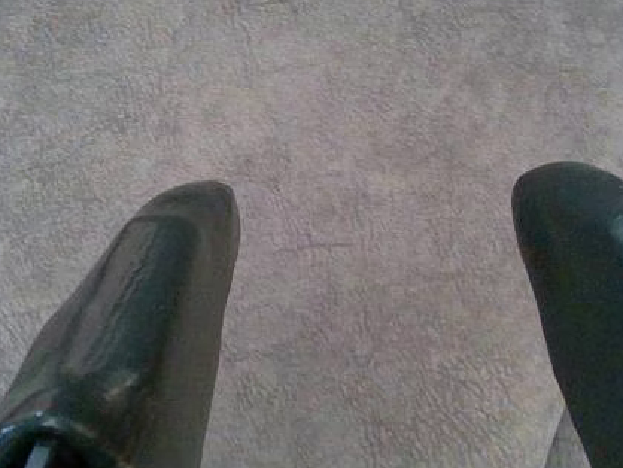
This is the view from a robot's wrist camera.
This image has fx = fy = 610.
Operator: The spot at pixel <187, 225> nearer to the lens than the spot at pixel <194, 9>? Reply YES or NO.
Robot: YES
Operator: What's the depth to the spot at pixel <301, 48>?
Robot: I'd say 22.3 centimeters.
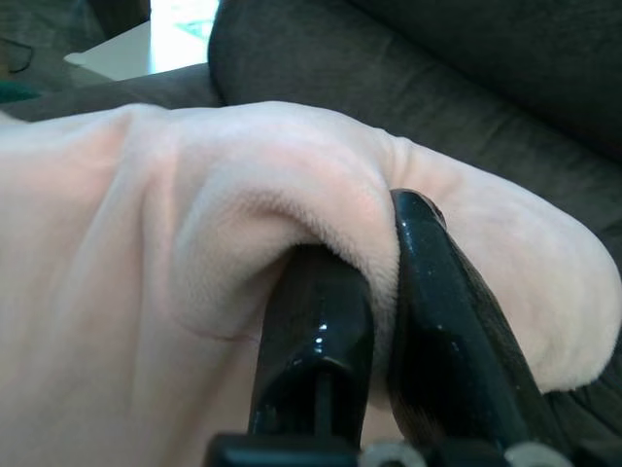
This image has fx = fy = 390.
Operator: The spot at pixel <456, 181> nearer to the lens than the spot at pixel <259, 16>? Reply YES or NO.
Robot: YES
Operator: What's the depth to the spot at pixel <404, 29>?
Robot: I'd say 44.2 centimeters.
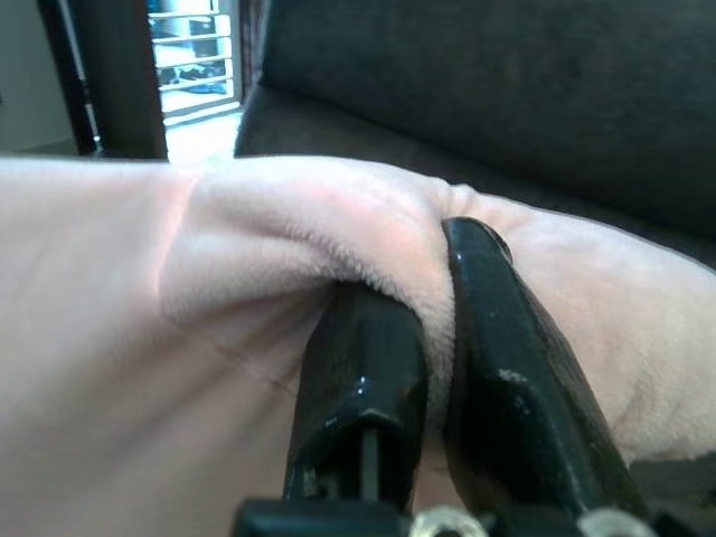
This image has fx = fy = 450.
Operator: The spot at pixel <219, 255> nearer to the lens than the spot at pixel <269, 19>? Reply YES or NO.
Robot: YES
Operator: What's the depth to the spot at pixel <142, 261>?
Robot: I'd say 8.4 centimeters.
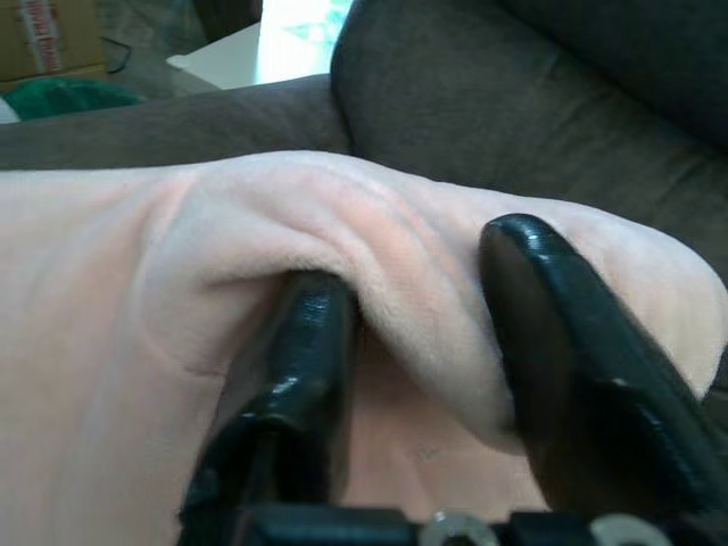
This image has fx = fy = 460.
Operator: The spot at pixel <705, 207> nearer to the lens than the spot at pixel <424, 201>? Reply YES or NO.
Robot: NO
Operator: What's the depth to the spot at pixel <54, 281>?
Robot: I'd say 10.4 centimeters.
